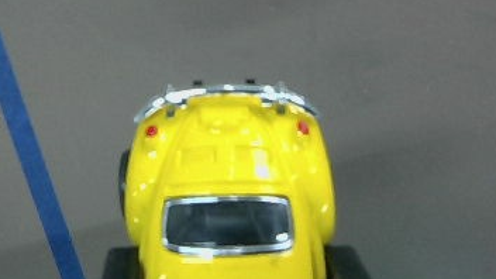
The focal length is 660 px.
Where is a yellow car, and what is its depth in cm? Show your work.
Pixel: (224, 175)
Edge pixels: (130, 236), (331, 236)
Apparent size = 331 − 130 = 201 px
Physical size ≈ 4.8 cm
Depth = focal length × physical size ÷ apparent size = 660 × 4.8 ÷ 201 = 15.8 cm
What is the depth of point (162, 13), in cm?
26.1
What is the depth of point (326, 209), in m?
0.154
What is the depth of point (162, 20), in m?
0.262
